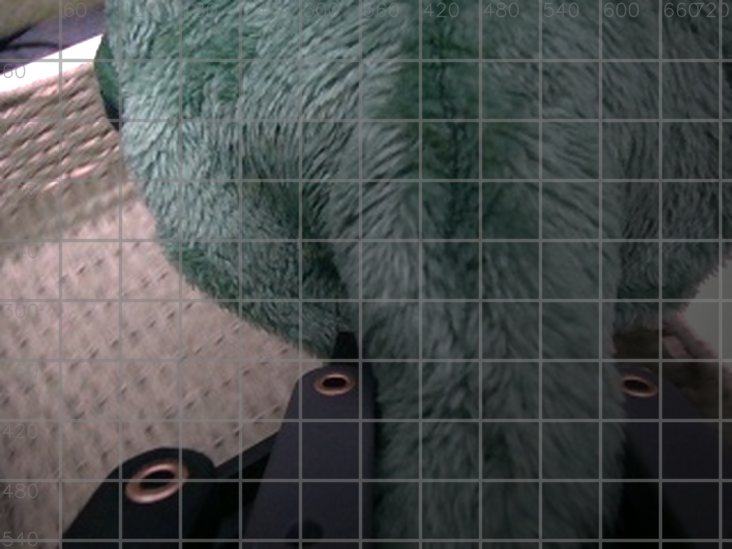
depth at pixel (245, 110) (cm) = 8.2
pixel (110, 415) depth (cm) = 26.1
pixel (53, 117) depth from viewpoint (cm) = 28.9
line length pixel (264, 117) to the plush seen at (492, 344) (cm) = 5.0
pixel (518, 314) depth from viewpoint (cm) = 6.5
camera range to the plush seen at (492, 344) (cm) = 6.6
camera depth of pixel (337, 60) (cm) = 7.6
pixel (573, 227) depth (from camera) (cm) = 6.7
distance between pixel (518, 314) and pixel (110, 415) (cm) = 25.4
